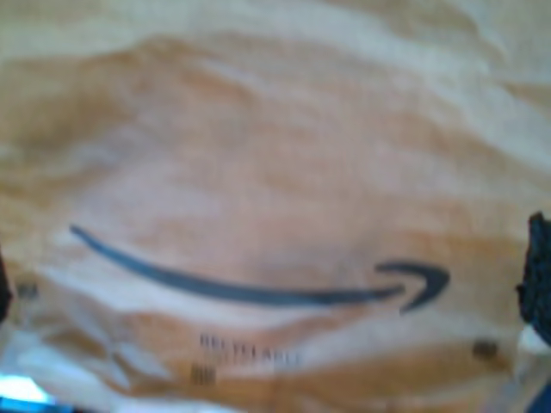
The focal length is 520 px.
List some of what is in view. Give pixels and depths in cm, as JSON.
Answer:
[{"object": "black smile logo", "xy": [258, 292], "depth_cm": 40.3}]

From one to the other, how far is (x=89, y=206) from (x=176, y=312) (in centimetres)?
12.0

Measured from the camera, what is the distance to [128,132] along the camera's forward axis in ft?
1.022

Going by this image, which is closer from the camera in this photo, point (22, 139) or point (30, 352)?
point (22, 139)

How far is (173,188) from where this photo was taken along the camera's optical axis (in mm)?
342

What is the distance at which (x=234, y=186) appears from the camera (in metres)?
0.334

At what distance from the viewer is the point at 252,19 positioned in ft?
0.822

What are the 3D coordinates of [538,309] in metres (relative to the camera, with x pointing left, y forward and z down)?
(-0.063, 0.127, 0.024)

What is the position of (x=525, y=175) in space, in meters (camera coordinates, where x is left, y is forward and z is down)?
(-0.146, 0.307, -0.020)

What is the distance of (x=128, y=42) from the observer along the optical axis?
0.265m

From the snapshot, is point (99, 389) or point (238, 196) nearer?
point (238, 196)

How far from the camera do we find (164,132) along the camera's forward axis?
1.021ft

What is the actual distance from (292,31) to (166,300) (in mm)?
252

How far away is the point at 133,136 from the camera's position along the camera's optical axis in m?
0.314

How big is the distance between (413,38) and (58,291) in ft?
1.101

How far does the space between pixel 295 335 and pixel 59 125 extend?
0.798 feet

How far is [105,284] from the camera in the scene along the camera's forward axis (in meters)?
0.420
